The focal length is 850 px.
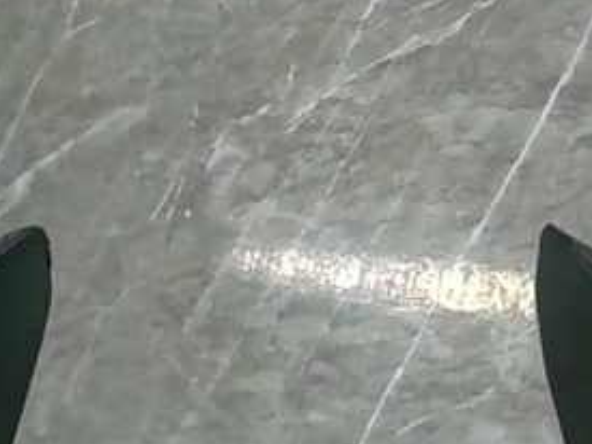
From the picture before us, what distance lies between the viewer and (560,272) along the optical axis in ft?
0.438

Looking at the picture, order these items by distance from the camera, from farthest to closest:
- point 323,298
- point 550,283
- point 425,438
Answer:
point 323,298, point 425,438, point 550,283

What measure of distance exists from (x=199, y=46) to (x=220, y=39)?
0.014 metres

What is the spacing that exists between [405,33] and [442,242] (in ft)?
0.350

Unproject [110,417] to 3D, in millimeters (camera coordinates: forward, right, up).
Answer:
(432, -92, -96)

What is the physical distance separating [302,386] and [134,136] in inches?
6.75

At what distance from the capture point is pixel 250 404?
39.9cm

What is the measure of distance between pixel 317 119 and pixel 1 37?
0.243 metres

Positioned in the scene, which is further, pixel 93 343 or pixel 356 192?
pixel 93 343

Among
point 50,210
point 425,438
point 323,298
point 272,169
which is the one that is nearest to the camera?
point 425,438

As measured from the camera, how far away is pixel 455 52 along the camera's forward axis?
393 millimetres

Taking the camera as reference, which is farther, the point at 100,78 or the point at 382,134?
the point at 100,78

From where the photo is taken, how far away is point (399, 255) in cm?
38.3

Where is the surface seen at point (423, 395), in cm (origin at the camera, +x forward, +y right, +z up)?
(36.4, 5.4, -7.3)

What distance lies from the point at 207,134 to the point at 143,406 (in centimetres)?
14.0

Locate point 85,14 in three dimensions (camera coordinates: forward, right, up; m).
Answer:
(0.510, -0.129, 0.127)

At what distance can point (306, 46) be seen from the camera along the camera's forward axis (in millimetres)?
431

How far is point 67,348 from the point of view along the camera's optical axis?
1.491 feet

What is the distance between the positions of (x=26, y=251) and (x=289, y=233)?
0.273 meters

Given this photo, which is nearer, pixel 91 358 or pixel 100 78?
pixel 91 358

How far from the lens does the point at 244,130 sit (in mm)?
437

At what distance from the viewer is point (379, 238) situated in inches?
15.32

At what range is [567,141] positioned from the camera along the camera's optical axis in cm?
36.0
